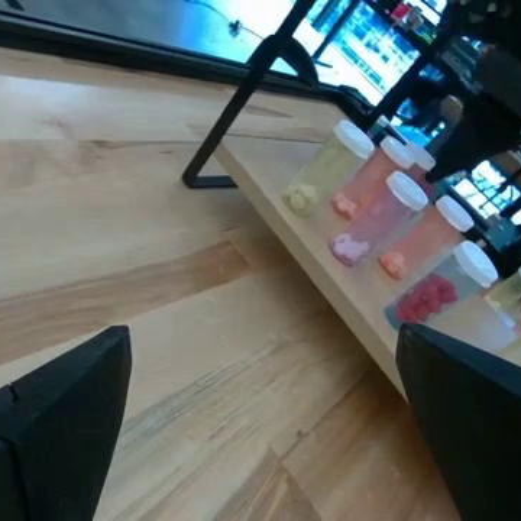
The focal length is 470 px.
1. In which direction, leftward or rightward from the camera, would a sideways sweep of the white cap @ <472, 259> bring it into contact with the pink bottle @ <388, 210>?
leftward
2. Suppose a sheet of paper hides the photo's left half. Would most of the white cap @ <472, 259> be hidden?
no
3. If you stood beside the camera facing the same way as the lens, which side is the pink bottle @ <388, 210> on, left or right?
right
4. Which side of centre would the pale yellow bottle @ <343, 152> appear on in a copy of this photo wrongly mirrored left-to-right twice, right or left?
right
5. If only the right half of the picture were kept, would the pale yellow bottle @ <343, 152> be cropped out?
no
